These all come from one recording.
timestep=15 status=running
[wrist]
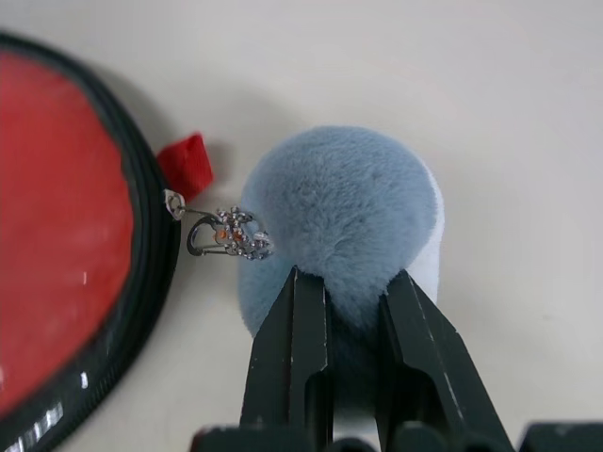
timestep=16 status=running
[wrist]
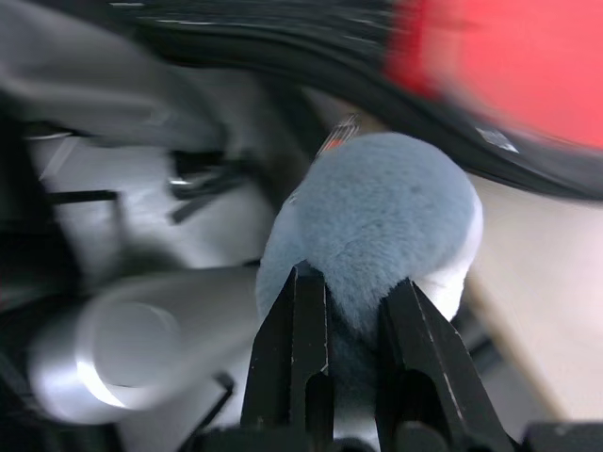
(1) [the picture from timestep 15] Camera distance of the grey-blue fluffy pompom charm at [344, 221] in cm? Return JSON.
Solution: {"result_cm": 7.7}
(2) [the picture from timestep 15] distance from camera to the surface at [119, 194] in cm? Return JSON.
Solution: {"result_cm": 14.9}
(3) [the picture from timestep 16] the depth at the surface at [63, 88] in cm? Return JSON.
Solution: {"result_cm": 29.3}
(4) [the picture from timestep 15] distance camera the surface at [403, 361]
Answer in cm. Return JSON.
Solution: {"result_cm": 6.2}
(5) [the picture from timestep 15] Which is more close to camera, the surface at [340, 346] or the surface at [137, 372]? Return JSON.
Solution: {"result": "surface at [340, 346]"}
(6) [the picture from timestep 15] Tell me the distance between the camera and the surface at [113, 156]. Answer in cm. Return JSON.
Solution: {"result_cm": 15.3}
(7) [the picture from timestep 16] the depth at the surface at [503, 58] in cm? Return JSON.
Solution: {"result_cm": 15.9}
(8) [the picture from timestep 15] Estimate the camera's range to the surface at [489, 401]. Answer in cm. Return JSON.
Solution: {"result_cm": 5.9}
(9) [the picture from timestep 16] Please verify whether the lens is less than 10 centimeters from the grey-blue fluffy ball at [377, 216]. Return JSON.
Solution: {"result": true}
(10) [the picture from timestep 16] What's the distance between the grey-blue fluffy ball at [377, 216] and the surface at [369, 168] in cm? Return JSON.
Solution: {"result_cm": 1.3}
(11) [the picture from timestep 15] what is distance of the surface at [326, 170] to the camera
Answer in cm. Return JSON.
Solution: {"result_cm": 8.1}
